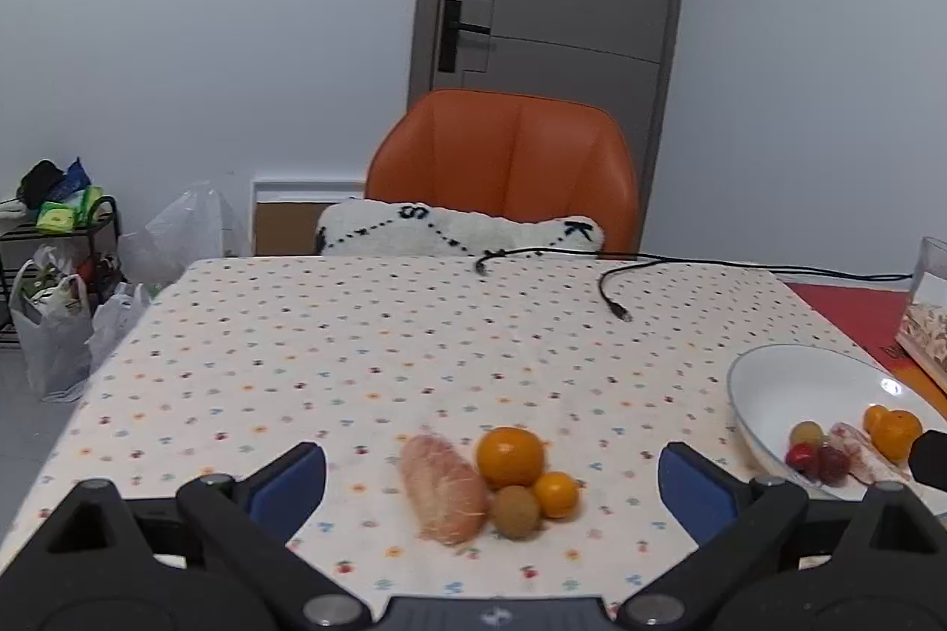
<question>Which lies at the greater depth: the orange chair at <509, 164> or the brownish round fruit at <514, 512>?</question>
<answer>The orange chair</answer>
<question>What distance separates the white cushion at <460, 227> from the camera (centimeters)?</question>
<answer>88.2cm</answer>
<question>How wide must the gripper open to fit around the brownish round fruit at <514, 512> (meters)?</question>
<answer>0.024m</answer>
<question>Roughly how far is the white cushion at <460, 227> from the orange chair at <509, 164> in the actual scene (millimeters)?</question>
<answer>179mm</answer>
